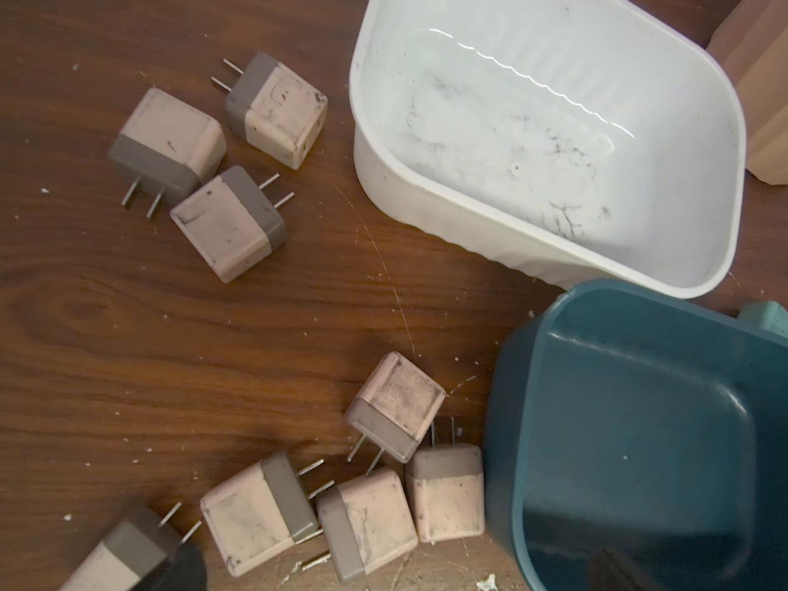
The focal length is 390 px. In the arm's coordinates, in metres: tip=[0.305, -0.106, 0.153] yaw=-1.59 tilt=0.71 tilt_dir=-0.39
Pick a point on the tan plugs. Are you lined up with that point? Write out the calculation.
Tan plugs: at (256, 515)
Going straight down, the gripper lands at: (322, 460)
Offset right in the image ≈ -0.034 m
Offset up in the image ≈ -0.019 m
Image right, in the arm's axes = (cos(yaw), sin(yaw)) = (cos(-1.59), sin(-1.59)) = (-0.019, -1.000)
Image up, in the arm's axes = (-sin(yaw), cos(yaw)) = (1.000, -0.019)
Move = offset right * image right + offset up * image up = -0.034 * (-0.019, -1.000) + (-0.019) * (1.000, -0.019) = (-0.018, 0.034) m
Goal = tip + move = (0.305, -0.106) + (-0.018, 0.034) = (0.287, -0.072) m
Distance to move = sqrt((-0.018)^2 + 0.034^2) = 0.038 m
Lined up (within 0.02 m)? 0.038 >= 0.02, so no
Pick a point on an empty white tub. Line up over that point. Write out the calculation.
Empty white tub: at (425, 207)
Going straight down, the gripper lands at: (322, 460)
Offset right in the image ≈ 0.048 m
Offset up in the image ≈ 0.129 m
Image right, in the arm's axes = (cos(yaw), sin(yaw)) = (cos(-1.59), sin(-1.59)) = (-0.019, -1.000)
Image up, in the arm's axes = (-sin(yaw), cos(yaw)) = (1.000, -0.019)
Move = offset right * image right + offset up * image up = 0.048 * (-0.019, -1.000) + 0.129 * (1.000, -0.019) = (0.128, -0.050) m
Goal = tip + move = (0.305, -0.106) + (0.128, -0.050) = (0.433, -0.156) m
Distance to move = sqrt(0.128^2 + (-0.050)^2) = 0.137 m
Lined up to begin with (within 0.02 m)? 0.137 >= 0.02, so no
